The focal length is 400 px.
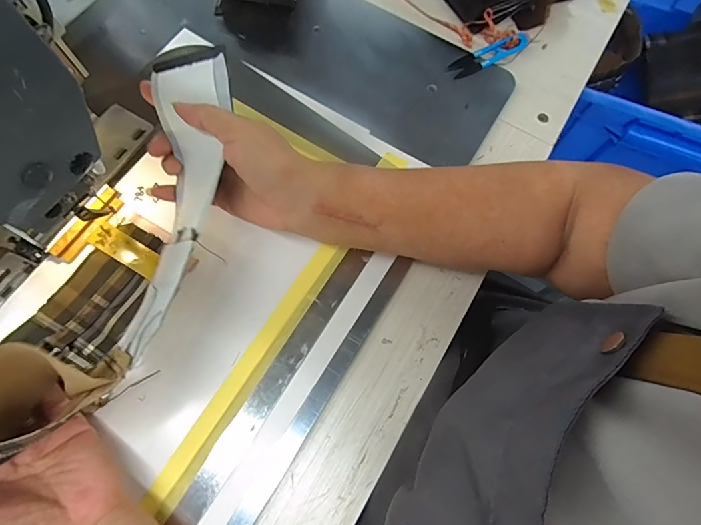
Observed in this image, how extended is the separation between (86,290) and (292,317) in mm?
176

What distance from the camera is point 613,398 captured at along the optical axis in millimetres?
186

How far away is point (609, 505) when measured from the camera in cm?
15.7

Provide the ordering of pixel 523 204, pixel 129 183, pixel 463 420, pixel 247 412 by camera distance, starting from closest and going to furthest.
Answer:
pixel 463 420 < pixel 523 204 < pixel 247 412 < pixel 129 183

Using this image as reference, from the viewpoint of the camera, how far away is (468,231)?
0.299m

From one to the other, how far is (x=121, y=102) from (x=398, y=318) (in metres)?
0.335

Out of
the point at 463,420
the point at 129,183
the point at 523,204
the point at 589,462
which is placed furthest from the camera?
the point at 129,183

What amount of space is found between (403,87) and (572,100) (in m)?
0.193

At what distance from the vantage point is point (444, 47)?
453mm

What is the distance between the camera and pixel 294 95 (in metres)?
0.422

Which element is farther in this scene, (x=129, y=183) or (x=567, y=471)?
(x=129, y=183)

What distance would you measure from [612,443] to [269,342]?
0.250 m

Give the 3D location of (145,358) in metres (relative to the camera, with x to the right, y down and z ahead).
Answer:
(-0.167, 0.079, 0.339)

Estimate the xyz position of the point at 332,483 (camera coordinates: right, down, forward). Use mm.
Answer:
(-14, 173, 317)

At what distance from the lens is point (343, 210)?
297 millimetres

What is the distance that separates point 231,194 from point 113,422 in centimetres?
19.8

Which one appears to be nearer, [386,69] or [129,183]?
[129,183]

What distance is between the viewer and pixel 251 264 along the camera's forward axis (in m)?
0.367

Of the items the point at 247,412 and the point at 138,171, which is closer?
the point at 247,412

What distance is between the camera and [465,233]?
0.301 metres

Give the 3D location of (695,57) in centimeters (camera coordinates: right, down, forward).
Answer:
(55.6, -33.0, 62.2)

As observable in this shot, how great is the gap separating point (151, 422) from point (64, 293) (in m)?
0.132

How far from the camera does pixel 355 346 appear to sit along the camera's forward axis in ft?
1.136
